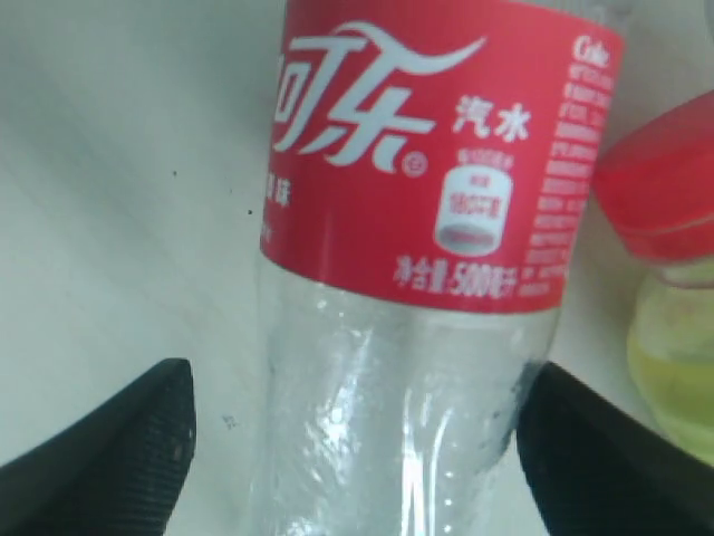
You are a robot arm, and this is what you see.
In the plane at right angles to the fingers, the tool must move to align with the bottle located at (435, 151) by 0.5 inches to the right and 2.3 inches up.
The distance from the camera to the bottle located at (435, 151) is 3.1 inches.
